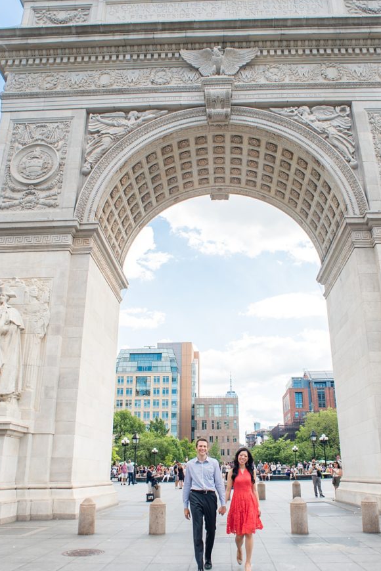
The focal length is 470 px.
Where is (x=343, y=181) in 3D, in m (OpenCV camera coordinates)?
(5.85, -3.94, 17.73)

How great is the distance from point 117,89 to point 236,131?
5.21 meters

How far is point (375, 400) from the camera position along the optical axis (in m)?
14.4

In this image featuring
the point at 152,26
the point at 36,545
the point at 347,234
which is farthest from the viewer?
the point at 152,26

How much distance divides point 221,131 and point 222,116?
2.26 feet

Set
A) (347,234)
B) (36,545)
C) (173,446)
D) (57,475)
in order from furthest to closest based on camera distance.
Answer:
(173,446)
(347,234)
(57,475)
(36,545)

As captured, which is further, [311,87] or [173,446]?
[173,446]

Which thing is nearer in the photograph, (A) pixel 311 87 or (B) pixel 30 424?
(B) pixel 30 424

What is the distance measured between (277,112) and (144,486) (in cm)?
2999

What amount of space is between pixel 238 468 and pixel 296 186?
52.4 feet

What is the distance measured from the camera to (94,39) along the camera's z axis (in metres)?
20.2

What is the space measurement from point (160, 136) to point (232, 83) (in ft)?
12.2

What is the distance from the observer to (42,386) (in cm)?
1508

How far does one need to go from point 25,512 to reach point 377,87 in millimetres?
20068

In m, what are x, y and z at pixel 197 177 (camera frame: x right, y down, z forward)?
(0.35, -5.21, 22.87)

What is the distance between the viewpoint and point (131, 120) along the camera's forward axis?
19.6 meters

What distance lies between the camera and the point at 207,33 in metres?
20.3

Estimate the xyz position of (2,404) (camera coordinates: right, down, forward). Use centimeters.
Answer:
(-559, 355, 1408)

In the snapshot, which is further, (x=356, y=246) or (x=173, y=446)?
(x=173, y=446)

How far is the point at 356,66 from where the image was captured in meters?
19.8

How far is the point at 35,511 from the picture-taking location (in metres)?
13.7

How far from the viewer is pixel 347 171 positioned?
58.7ft

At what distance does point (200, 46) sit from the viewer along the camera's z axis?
2048cm
